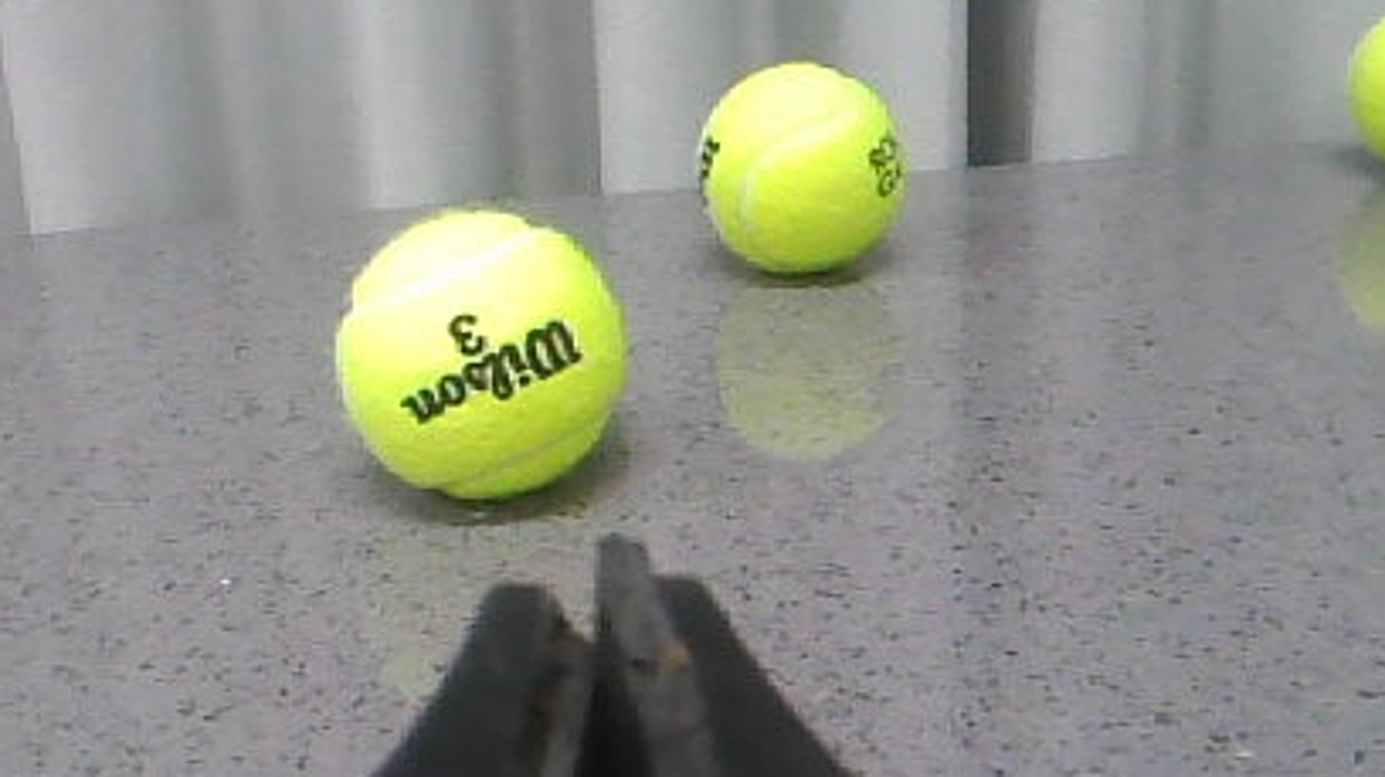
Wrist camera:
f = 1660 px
Hey, can you tell me if the Wilson tennis ball at column 799, row 150 is narrower than 6 inches?

yes

The Wilson tennis ball at column 799, row 150 is fixed in place; which horizontal direction should the yellow ball at column 483, row 344 be shifted to reach it?

right

At a 1 inch opening, is the yellow ball at column 483, row 344 narrow enough for the gripper fingers?

no

Looking at the frame, which way is the Wilson tennis ball at column 799, row 150 from the yellow ball at column 483, row 344, up or down?

up

